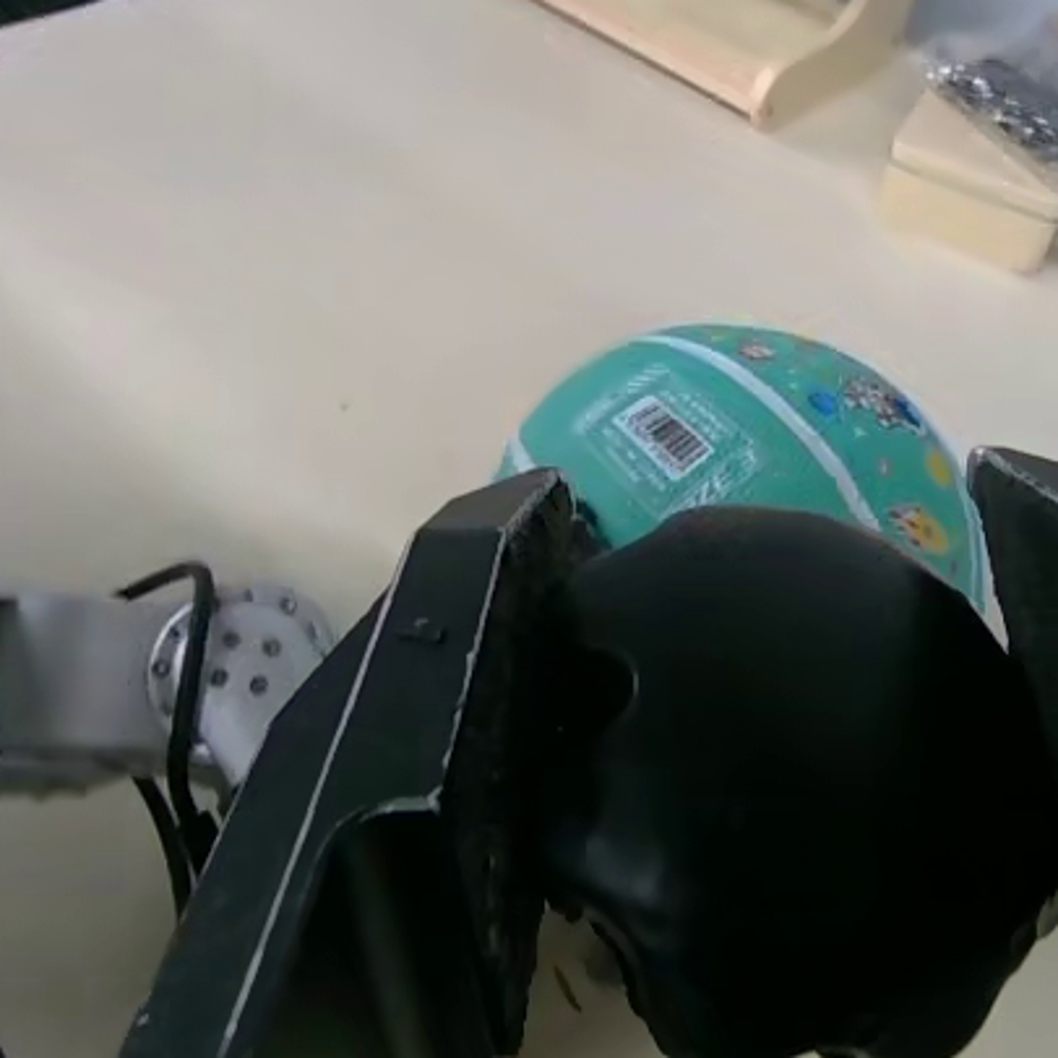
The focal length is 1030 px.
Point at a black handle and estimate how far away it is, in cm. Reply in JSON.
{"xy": [803, 801], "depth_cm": 6.9}
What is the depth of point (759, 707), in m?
0.072
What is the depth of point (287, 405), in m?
0.477
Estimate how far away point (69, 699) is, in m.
0.298
